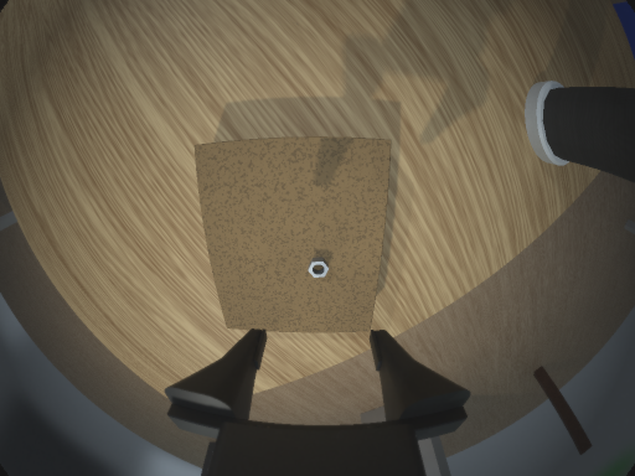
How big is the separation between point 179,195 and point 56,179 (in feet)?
0.704

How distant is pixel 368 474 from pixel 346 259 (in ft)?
0.463

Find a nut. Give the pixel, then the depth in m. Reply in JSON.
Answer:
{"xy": [318, 272], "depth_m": 0.174}

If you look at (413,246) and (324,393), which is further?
(324,393)

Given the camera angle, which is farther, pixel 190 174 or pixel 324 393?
pixel 324 393

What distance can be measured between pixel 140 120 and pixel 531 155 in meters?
0.377

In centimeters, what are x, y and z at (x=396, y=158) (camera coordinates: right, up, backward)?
(6.2, 6.3, -17.7)

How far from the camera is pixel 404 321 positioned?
0.242 metres

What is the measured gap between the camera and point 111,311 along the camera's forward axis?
0.248 metres

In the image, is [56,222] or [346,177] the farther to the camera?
[56,222]

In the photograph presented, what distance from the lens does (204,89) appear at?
0.154 metres

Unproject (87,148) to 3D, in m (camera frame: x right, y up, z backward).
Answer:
(-0.247, 0.096, -0.163)

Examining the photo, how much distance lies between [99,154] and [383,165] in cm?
27.0

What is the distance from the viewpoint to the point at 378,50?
0.469ft

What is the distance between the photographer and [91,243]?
206 mm

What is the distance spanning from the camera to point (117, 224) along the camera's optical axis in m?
0.198

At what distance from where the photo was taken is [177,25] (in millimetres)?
126

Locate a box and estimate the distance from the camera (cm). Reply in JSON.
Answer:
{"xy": [294, 224], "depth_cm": 16.4}

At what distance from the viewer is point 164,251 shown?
0.209m
